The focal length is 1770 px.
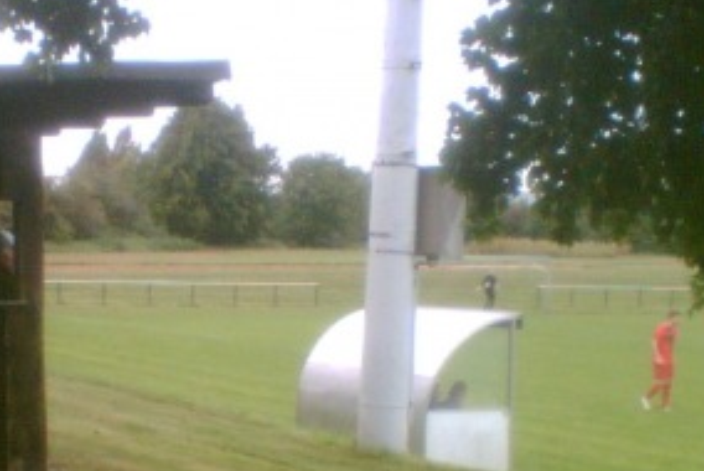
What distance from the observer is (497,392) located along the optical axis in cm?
3137

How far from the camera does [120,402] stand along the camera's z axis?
21.6m

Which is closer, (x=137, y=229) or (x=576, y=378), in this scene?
(x=137, y=229)

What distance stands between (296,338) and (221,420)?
19.1 metres

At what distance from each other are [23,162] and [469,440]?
9.81 m

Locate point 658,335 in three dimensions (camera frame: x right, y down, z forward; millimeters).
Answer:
(4564, 1507, 26894)

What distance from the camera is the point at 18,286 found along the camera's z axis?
11294mm

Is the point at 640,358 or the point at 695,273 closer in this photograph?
the point at 695,273

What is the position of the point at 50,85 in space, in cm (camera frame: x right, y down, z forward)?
(-175, -87, 1021)

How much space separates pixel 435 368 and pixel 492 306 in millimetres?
8582

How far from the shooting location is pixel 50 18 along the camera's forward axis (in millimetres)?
8335

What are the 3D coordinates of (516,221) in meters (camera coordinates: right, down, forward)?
(0.93, -0.08, 10.12)

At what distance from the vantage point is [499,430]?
66.8 feet

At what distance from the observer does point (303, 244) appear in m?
24.1

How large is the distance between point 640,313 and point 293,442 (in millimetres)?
20625

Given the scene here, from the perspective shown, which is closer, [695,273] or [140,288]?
[695,273]

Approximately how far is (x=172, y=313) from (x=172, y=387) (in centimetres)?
1587

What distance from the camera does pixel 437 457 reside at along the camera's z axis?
19.7 metres

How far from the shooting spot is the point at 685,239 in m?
8.16

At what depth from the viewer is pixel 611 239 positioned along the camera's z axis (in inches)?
351

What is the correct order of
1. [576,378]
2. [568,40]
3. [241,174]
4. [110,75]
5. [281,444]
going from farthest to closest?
[576,378]
[241,174]
[281,444]
[110,75]
[568,40]

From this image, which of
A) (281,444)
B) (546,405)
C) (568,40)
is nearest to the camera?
(568,40)

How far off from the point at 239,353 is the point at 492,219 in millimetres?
27517
